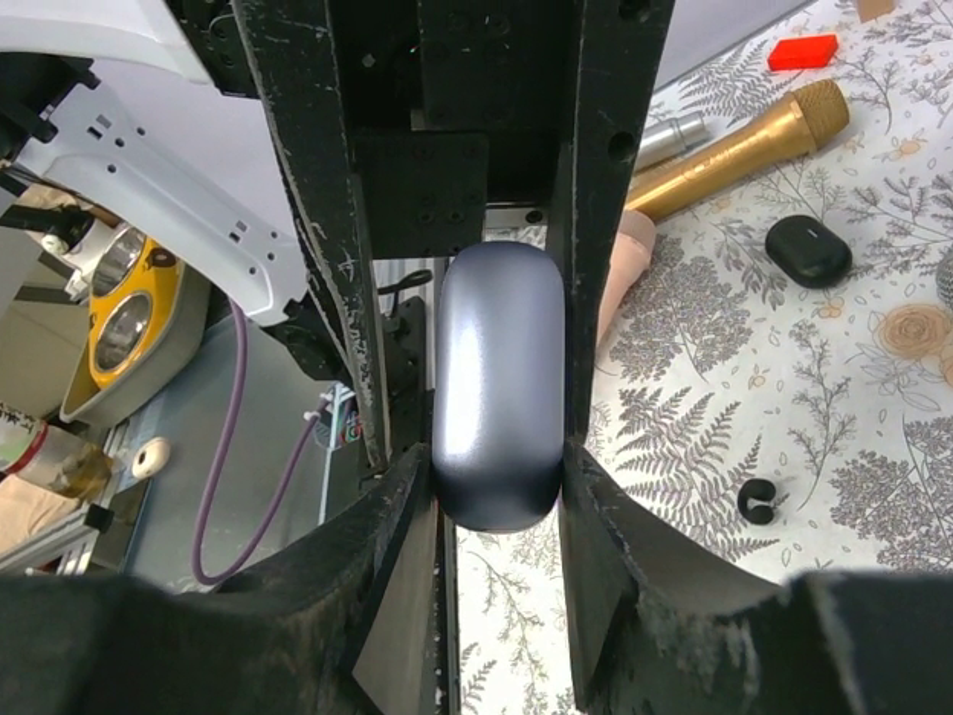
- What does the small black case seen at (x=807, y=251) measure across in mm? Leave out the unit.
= 39
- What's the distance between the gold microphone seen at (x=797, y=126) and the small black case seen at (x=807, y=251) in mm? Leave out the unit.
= 113
